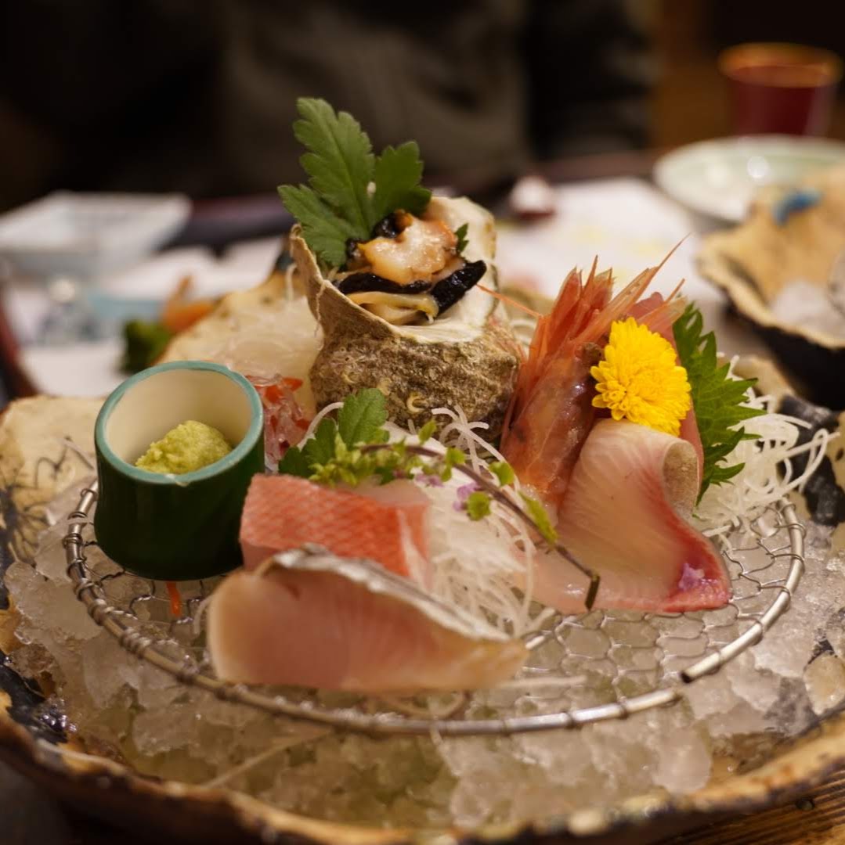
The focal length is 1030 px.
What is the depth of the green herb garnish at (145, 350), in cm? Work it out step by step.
Endpoints: (133, 319), (133, 375)
Real span ≈ 2.8 cm
Apparent span = 375 − 319 = 56 px
Depth = focal length × real span / apparent span = 1030 × 2.8 / 56 = 51.5 cm
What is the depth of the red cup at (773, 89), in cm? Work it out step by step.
Endpoints: (720, 71), (842, 71)
Real span ≈ 9.2 cm
Apparent span = 842 − 720 = 122 px
Depth = focal length × real span / apparent span = 1030 × 9.2 / 122 = 77.7 cm
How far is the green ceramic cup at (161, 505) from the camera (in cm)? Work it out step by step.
Endpoints: (178, 361), (178, 581)
Real span ≈ 6.0 cm
Apparent span = 581 − 361 = 220 px
Depth = focal length × real span / apparent span = 1030 × 6.0 / 220 = 28.1 cm
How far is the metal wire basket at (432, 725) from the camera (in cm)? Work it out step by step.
Endpoints: (64, 568), (800, 582)
Real span ≈ 19.7 cm
Apparent span = √((800 − 64)² + (582 − 568)²) = 736 px
Depth = focal length × real span / apparent span = 1030 × 19.7 / 736 = 27.6 cm
